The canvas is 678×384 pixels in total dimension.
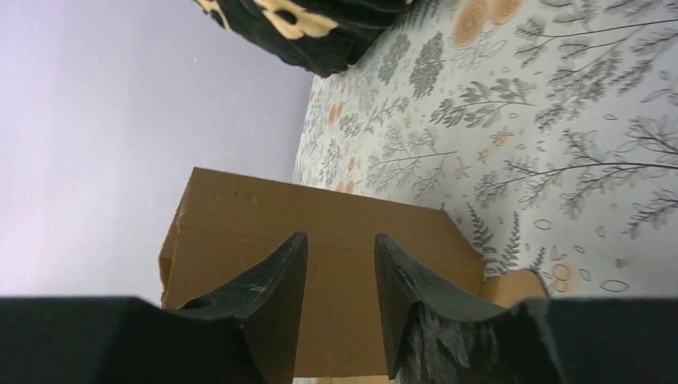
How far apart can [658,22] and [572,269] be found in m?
0.115

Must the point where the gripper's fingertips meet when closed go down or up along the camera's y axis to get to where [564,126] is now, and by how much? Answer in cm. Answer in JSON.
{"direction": "up", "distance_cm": 5.5}

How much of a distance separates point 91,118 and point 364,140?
662mm

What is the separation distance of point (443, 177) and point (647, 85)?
0.142 metres

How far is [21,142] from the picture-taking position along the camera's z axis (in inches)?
28.39

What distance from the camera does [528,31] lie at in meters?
0.219

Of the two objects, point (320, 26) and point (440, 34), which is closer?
point (440, 34)

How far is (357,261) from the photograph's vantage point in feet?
0.632

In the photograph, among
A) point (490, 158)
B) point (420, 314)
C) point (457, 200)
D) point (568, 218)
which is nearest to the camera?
point (420, 314)

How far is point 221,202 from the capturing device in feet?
0.625

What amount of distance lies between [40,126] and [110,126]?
0.130 metres

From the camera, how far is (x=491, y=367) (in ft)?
0.133

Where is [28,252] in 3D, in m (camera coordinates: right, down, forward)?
(-0.699, 0.126, 0.762)

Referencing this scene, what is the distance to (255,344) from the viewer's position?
6.4cm

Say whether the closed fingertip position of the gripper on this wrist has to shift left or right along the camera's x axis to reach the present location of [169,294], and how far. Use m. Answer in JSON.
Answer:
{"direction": "left", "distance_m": 0.079}

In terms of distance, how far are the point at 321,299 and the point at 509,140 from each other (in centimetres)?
15.2

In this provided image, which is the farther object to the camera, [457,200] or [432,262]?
[457,200]

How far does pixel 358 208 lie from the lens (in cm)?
23.0

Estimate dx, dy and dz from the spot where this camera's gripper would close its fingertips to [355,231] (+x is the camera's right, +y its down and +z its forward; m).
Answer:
(0.009, 0.003, 0.057)

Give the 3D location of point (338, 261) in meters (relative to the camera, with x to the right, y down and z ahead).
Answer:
(-0.002, 0.036, 0.189)

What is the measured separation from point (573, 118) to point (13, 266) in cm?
104.7

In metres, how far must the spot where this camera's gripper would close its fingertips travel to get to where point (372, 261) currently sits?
0.053

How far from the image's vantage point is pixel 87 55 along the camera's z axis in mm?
728

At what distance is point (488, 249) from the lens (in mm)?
217

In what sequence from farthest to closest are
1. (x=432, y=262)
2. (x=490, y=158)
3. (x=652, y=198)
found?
1. (x=490, y=158)
2. (x=432, y=262)
3. (x=652, y=198)

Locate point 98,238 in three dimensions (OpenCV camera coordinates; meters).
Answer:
(-0.568, 0.098, 0.798)

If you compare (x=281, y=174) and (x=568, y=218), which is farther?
(x=281, y=174)
